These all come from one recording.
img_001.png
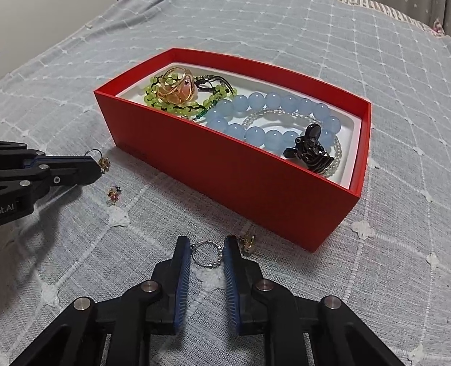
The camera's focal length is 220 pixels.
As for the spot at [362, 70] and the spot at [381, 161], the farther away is the spot at [362, 70].
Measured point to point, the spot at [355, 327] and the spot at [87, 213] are 6.3 in apart.
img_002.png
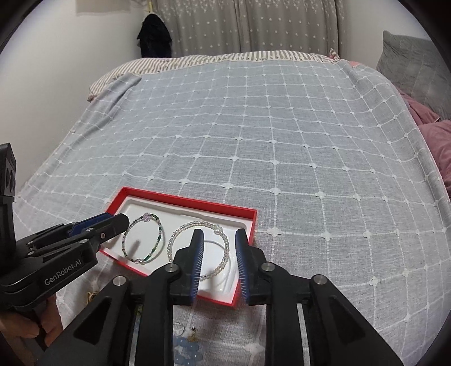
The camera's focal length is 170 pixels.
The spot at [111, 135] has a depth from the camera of 19.0 in.
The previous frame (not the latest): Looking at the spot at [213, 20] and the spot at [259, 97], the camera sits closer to the spot at [259, 97].
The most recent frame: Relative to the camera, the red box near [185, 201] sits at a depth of 7.4 in.
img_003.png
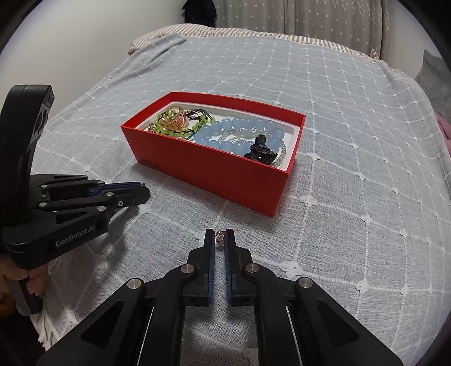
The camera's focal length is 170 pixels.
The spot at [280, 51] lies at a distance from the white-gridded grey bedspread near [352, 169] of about 25.7 in.
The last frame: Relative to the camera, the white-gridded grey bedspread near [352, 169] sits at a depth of 7.0 in.
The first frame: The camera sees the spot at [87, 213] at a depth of 5.2 in.
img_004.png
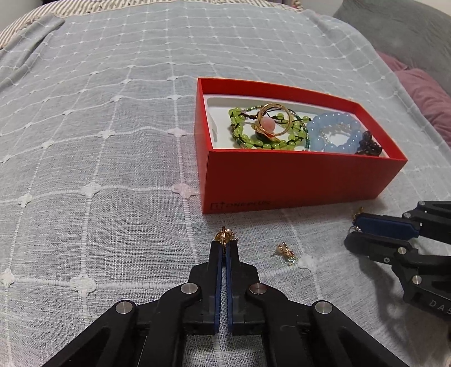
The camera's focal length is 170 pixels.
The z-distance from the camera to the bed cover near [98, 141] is 5.8 in.
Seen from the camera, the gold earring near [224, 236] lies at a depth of 4.5 in.
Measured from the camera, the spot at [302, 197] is 5.2 in away.
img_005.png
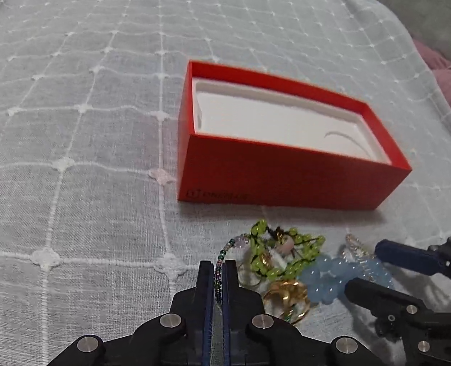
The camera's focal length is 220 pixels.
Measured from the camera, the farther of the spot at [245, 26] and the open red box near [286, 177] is the spot at [245, 26].
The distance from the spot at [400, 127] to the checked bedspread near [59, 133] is 16.9 in.
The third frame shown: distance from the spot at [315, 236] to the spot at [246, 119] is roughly 5.0 in
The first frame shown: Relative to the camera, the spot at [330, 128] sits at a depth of 5.0 in.
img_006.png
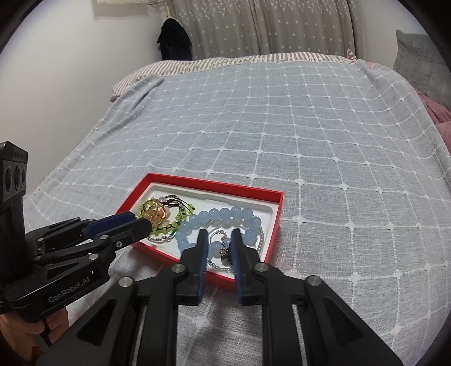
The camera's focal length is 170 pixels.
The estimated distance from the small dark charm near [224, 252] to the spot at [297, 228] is 3.9 in.
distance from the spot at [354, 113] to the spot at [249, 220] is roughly 19.8 in
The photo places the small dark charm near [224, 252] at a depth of 5.7 in.
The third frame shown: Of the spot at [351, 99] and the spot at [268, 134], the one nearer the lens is the spot at [268, 134].
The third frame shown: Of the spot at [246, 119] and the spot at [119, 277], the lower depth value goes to the spot at [119, 277].
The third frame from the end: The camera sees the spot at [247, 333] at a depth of 2.5 in.
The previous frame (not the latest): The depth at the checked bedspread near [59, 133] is 6.4 in.
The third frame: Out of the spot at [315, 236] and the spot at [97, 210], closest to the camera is the spot at [97, 210].
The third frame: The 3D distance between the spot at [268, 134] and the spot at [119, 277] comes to 7.3 in.
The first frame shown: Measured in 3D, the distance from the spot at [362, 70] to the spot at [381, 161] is 10.7 in.
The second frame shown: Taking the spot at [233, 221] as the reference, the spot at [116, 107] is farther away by 17.7 in.
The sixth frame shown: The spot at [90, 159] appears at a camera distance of 19.1 in.
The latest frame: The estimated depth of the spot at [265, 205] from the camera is 6.6 in.
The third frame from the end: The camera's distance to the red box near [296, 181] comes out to 4.6 in.
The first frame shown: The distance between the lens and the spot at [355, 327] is 2.1 in.
